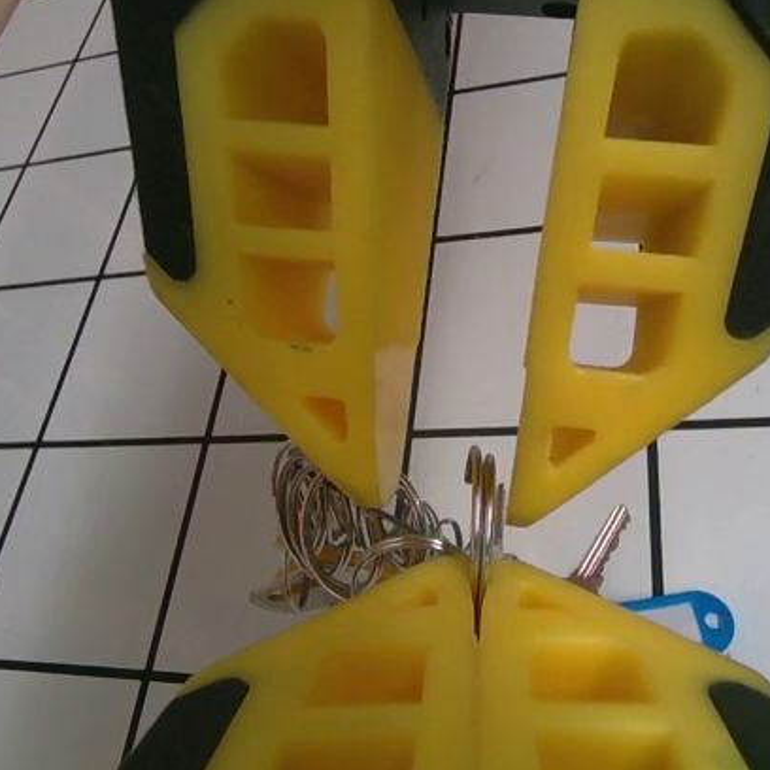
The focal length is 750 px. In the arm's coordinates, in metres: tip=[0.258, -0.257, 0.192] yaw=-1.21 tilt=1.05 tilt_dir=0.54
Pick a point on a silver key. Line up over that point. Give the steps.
Silver key: at (595, 546)
Spot straight below the gripper: (638, 718)
Gap right in the picture ≈ -0.009 m
Gap up in the picture ≈ 0.056 m
Picture right, in the arm's axes = (cos(yaw), sin(yaw)) = (cos(-1.21), sin(-1.21)) = (0.353, -0.936)
Picture up, in the arm's axes = (-sin(yaw), cos(yaw)) = (0.936, 0.353)
Move = gap right × picture right + gap up × picture up = -0.009 × (0.353, -0.936) + 0.056 × (0.936, 0.353) = (0.049, 0.028) m
Target = tip + move = (0.258, -0.257) + (0.049, 0.028) = (0.307, -0.229) m
Distance to move = √(0.049² + 0.028²) = 0.056 m
Lined up before the move (within 0.02 m)? 0.056 ≥ 0.02, so no
